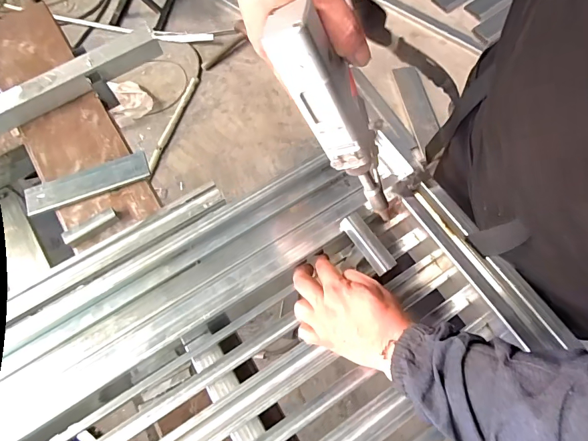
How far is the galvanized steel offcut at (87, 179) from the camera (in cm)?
63.4
